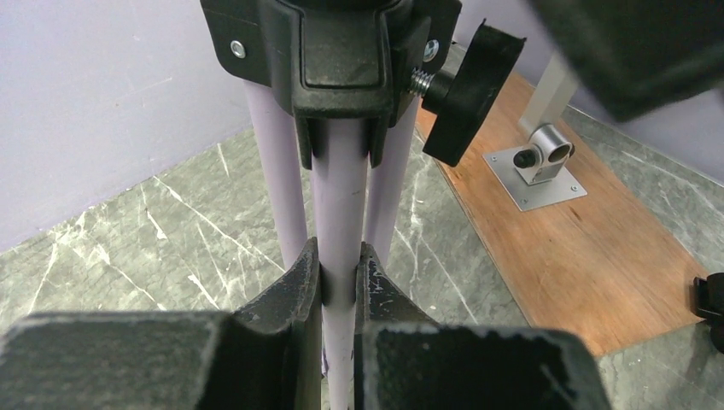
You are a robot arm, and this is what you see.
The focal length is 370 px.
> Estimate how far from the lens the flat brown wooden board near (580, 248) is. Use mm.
417 millimetres
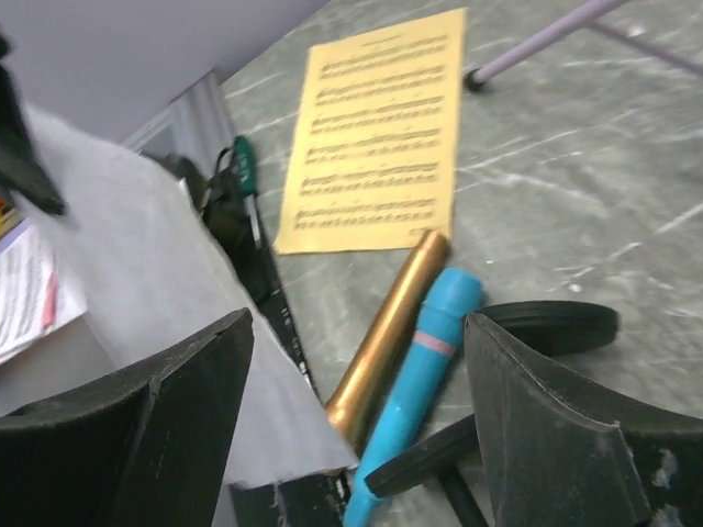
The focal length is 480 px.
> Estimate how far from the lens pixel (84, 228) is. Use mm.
208 millimetres
